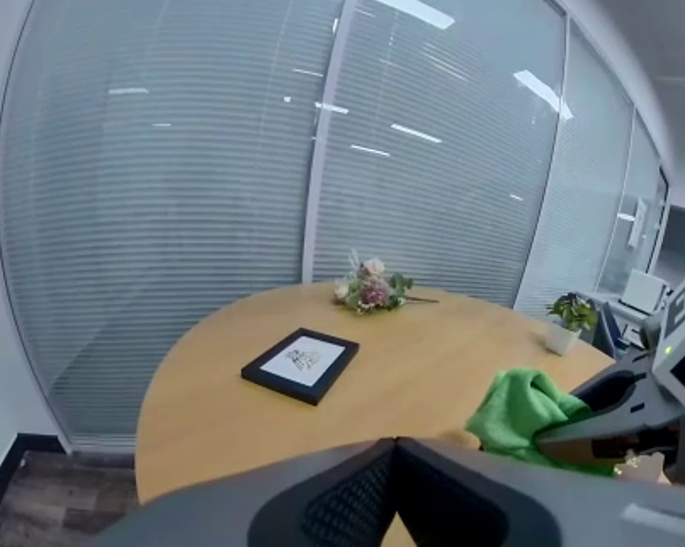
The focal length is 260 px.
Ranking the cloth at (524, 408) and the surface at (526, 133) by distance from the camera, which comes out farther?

The surface at (526, 133)

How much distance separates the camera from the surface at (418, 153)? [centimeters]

Approximately 84.9 centimeters

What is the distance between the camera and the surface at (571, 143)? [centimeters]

Approximately 101.8 centimeters

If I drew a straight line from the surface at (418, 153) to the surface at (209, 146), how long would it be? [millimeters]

Approximately 651 millimeters

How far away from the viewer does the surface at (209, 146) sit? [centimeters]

Approximately 68.6 centimeters

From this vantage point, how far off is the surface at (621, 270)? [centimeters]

Approximately 157.2 centimeters

